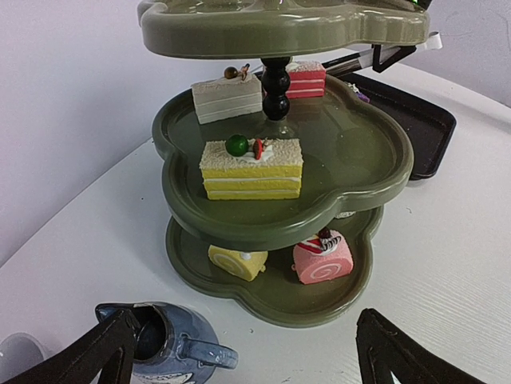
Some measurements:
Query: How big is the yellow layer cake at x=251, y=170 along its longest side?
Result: About 6.5 centimeters
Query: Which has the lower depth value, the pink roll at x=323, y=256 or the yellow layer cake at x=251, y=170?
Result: The yellow layer cake
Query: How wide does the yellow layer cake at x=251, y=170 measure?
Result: About 4.0 centimeters
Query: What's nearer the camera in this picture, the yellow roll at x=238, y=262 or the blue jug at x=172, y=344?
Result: The blue jug
